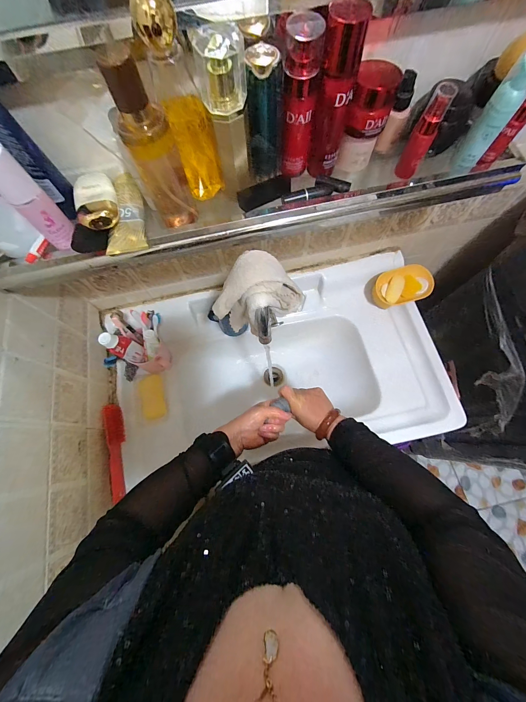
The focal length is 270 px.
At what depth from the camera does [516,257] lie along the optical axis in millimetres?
613

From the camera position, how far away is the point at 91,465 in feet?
1.762

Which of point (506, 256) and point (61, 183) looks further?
point (506, 256)

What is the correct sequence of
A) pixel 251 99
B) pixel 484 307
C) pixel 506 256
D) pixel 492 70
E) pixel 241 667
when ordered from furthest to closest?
1. pixel 484 307
2. pixel 506 256
3. pixel 492 70
4. pixel 251 99
5. pixel 241 667

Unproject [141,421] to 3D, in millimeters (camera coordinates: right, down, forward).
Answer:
(-297, 173, 654)

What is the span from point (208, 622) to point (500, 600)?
0.714 feet

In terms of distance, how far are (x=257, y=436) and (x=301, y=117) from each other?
48.1cm

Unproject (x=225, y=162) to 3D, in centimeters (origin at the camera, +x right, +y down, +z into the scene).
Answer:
(-4.6, -23.3, 33.2)

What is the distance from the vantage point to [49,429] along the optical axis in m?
0.458

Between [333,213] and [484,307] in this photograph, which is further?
[484,307]

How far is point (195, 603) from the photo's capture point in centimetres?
20.6

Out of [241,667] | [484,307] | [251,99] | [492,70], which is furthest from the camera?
[484,307]

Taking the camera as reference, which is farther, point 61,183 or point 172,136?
point 61,183

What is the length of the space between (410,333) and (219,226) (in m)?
0.550

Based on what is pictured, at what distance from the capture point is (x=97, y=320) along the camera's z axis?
66.4 cm

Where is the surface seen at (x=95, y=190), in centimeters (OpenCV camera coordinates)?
(-21.7, -20.7, 34.7)

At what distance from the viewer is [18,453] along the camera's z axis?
38.9cm

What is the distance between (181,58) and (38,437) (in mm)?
537

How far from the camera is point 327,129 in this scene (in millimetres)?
343

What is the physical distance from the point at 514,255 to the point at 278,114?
0.639 metres

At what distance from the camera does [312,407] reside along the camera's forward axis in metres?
0.510

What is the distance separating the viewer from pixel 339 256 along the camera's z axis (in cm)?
69.5

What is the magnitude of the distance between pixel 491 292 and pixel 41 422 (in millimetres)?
1013
